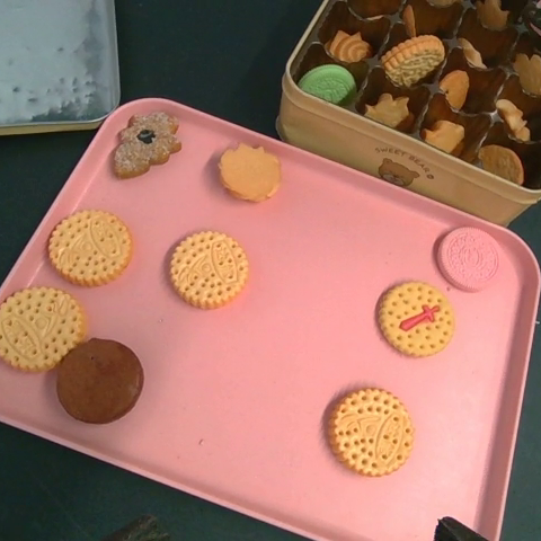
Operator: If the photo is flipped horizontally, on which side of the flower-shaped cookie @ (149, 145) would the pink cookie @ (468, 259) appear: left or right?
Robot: left
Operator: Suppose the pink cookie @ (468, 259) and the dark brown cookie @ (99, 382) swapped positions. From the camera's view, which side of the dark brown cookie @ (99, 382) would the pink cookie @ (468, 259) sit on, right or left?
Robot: left
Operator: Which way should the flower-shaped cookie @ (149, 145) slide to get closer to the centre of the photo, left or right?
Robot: right
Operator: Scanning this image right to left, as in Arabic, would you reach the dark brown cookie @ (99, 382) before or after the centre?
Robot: after
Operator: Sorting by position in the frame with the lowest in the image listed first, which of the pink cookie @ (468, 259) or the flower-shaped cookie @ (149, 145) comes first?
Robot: the pink cookie
